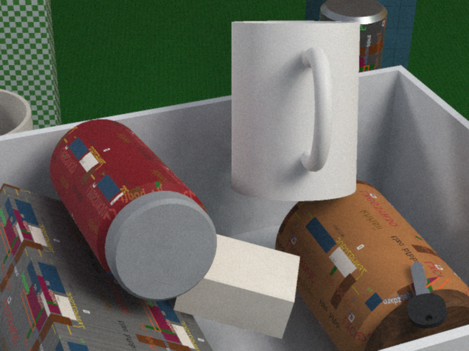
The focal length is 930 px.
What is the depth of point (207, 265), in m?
0.484
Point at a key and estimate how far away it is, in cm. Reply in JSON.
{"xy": [425, 302], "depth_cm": 51.2}
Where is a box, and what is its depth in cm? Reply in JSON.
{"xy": [245, 288], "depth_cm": 50.8}
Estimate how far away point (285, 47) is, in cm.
53.3
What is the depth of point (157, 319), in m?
0.501
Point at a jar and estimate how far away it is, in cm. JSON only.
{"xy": [133, 210], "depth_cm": 46.2}
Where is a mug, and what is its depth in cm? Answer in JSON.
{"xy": [289, 109], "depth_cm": 53.9}
